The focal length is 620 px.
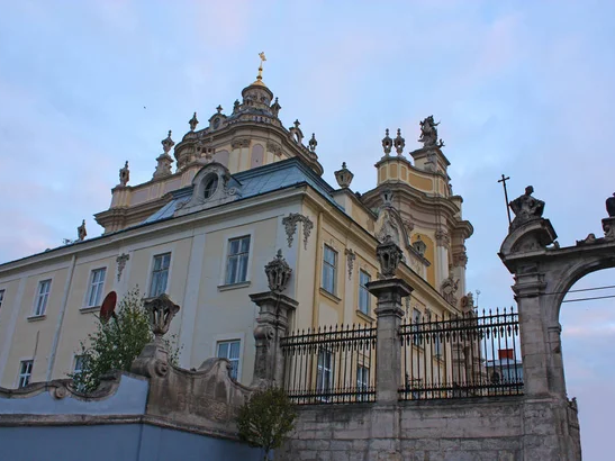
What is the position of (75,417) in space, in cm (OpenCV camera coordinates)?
(-438, 354, 1175)

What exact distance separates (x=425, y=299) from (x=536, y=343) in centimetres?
1663

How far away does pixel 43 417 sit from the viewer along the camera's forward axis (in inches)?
455

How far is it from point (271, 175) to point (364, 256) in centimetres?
471

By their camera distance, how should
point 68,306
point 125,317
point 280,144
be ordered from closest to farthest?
point 125,317
point 68,306
point 280,144

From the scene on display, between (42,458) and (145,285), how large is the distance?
11.4 meters

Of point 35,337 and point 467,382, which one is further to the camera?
point 35,337

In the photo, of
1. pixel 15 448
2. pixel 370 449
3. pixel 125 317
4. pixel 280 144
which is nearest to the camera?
pixel 15 448

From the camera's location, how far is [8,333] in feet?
86.2

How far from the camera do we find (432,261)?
37203 mm

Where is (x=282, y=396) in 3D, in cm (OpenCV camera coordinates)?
(-57, 379, 1418)

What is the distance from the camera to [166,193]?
37117 mm

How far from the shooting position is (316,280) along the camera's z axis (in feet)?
64.6

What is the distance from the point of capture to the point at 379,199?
3704 cm

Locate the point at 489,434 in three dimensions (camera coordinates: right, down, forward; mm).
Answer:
(3626, 4063, 12313)

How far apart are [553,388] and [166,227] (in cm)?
1492

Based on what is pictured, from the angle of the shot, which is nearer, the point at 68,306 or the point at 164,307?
the point at 164,307

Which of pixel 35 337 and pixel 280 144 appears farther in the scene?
pixel 280 144

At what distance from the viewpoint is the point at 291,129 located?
39.5m

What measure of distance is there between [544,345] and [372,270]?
1167 cm

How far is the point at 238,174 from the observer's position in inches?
987

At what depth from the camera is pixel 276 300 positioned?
1705 cm

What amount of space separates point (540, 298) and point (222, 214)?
11688mm
